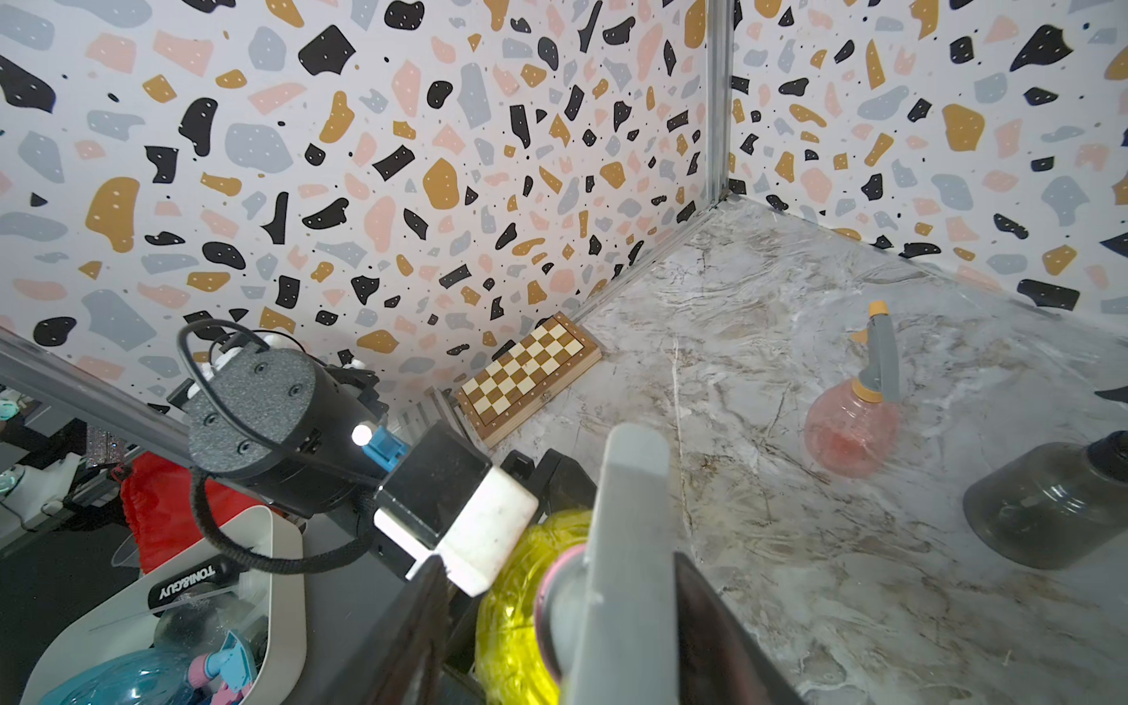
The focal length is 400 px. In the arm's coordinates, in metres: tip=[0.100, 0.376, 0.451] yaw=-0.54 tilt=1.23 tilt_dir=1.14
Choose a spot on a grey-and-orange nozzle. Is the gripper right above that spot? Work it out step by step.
Grey-and-orange nozzle: pixel (879, 353)
Spot straight below the gripper: below the picture
Offset right in the picture ≈ 0.236 m
Offset up in the picture ≈ 0.223 m
Picture right, in the arm's axes = (cos(yaw), sin(yaw)) = (cos(-0.54), sin(-0.54)) = (0.858, -0.514)
Picture up, in the arm's axes = (-sin(yaw), cos(yaw)) = (0.514, 0.858)
Move = offset right × picture right + offset up × picture up = 0.236 × (0.858, -0.514) + 0.223 × (0.514, 0.858) = (0.317, 0.070) m
New position = tip + move = (0.100, 0.376) + (0.317, 0.070) = (0.417, 0.446) m
Distance to move = √(0.317² + 0.070²) = 0.325 m
Lined up (within 0.02 m)? 0.325 ≥ 0.02, so no
